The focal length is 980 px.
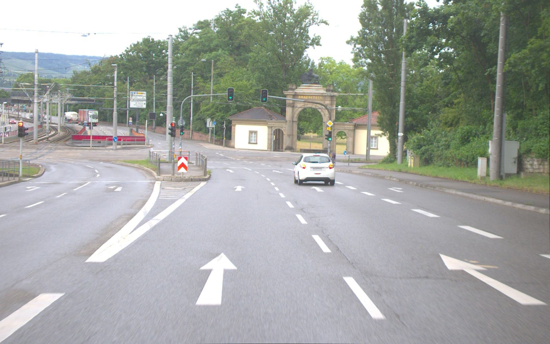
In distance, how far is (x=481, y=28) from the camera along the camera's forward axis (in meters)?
60.2

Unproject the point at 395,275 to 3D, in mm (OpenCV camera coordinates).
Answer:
(1455, 1272, 11709)

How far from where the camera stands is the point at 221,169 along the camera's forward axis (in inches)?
1911

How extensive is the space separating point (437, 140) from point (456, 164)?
53.3ft

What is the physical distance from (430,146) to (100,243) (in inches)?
2123

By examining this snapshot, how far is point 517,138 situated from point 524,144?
16.3 inches

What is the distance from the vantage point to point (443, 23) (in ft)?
191

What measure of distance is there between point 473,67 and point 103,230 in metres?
53.6

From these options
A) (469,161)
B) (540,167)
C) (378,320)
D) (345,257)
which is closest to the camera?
(378,320)

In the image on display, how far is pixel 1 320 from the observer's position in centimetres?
859

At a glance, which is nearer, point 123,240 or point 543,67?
point 123,240

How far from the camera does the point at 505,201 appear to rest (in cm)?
2821

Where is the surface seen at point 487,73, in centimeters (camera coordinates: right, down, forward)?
(1323, -581, 6045)

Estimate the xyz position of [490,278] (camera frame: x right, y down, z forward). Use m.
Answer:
(2.58, 1.29, 11.64)

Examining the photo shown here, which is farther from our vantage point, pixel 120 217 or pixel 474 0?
pixel 474 0

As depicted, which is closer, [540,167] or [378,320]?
[378,320]

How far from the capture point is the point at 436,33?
6496cm

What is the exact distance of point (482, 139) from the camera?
53.0m

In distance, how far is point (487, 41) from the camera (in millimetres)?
59592

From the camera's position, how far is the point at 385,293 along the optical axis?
1028 cm

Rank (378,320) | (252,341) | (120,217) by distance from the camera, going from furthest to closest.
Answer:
(120,217) → (378,320) → (252,341)

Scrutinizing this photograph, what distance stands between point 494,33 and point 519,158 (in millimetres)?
9372

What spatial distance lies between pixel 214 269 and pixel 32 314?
12.0ft
